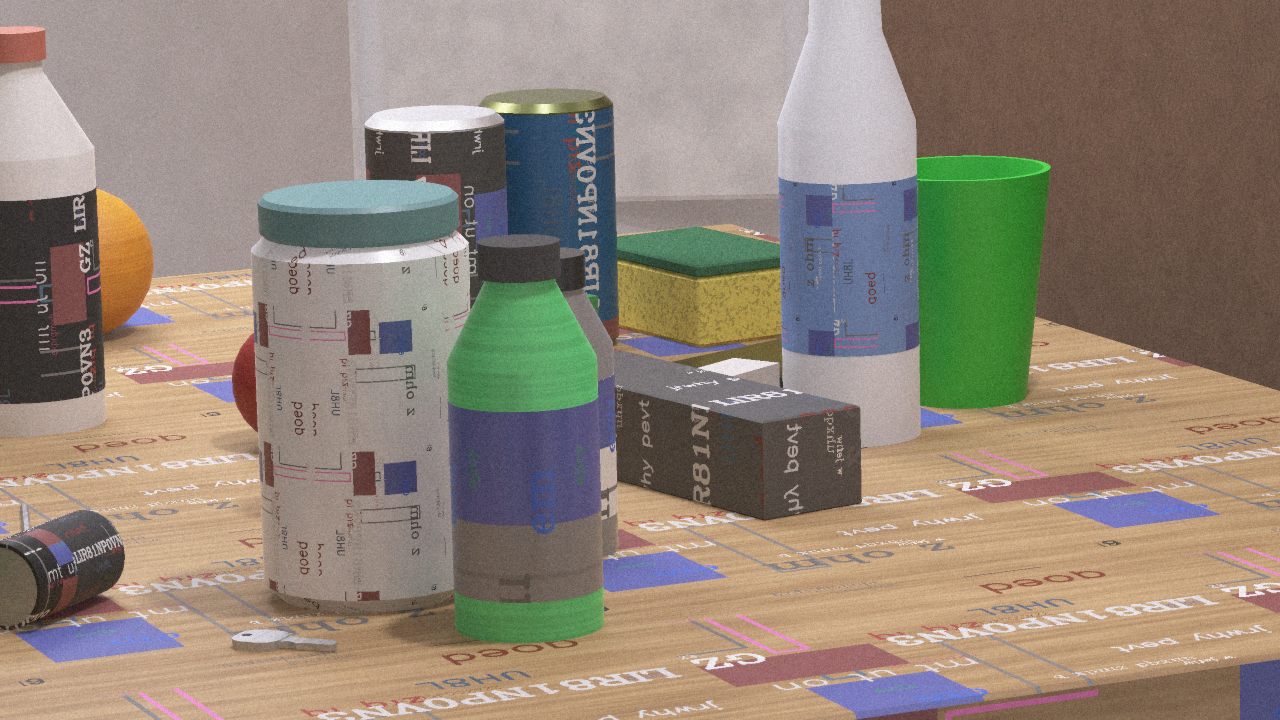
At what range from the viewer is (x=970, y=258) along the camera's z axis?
2110mm

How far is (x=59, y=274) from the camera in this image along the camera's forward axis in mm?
2115

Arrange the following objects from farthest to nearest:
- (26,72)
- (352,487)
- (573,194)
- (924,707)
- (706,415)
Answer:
(573,194) → (26,72) → (706,415) → (352,487) → (924,707)

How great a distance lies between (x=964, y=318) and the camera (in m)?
2.119

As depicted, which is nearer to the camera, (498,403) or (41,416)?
(498,403)

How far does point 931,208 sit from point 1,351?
0.419 metres

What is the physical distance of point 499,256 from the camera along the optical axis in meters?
1.708

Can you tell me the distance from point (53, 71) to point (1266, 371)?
3.087 meters

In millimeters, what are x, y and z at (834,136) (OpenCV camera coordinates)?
(83, -95, 2028)

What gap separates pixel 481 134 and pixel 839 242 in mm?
249

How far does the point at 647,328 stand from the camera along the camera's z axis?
7.655ft

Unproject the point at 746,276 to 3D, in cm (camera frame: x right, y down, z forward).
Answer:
(5.2, -4.0, 230.2)

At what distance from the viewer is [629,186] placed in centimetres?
424.8

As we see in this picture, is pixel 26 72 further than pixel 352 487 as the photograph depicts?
Yes

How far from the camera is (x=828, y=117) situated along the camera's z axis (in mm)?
2029

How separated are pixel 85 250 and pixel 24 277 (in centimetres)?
3.2

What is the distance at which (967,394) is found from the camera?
6.985ft
